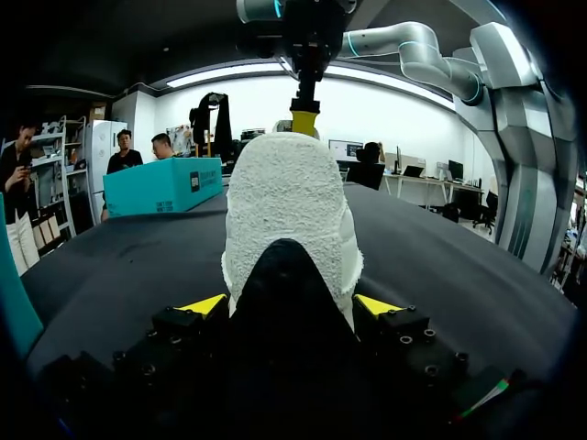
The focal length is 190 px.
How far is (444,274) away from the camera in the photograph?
16.5 cm

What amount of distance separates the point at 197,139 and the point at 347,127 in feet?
7.80

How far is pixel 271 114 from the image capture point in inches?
111.24

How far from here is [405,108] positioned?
277.8 cm

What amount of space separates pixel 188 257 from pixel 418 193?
13.725 feet

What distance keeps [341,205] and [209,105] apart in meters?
2.67

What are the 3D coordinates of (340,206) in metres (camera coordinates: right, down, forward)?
(0.024, -0.009, 0.094)

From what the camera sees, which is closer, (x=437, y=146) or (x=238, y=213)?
(x=238, y=213)

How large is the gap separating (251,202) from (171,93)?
13.827 feet

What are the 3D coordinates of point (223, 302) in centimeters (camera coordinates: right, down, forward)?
(-3.8, 4.3, 9.6)

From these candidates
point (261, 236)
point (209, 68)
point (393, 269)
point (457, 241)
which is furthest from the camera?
point (209, 68)

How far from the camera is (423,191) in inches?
129.70

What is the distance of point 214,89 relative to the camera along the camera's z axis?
263.9 centimetres

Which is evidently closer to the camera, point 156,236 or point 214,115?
point 156,236

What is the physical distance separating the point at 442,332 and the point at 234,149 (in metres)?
2.77

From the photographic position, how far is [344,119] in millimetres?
2882

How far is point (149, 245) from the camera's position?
0.813 feet

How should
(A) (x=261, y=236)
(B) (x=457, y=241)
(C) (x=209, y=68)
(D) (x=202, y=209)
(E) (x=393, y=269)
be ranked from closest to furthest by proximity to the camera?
(A) (x=261, y=236) < (E) (x=393, y=269) < (B) (x=457, y=241) < (D) (x=202, y=209) < (C) (x=209, y=68)

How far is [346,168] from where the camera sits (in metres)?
2.79

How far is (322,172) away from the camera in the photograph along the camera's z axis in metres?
0.09

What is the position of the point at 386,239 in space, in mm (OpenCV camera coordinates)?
(144, 23, 269)

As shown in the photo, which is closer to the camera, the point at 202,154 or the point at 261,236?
the point at 261,236

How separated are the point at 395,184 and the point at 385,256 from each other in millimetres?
3300
